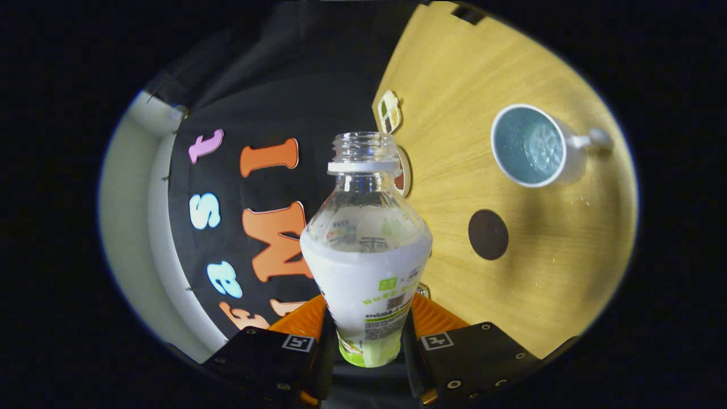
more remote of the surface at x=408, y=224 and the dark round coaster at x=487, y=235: the dark round coaster at x=487, y=235
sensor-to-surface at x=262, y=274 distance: 67.4 cm
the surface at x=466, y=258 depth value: 33.9 cm
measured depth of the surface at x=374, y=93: 77.0 cm
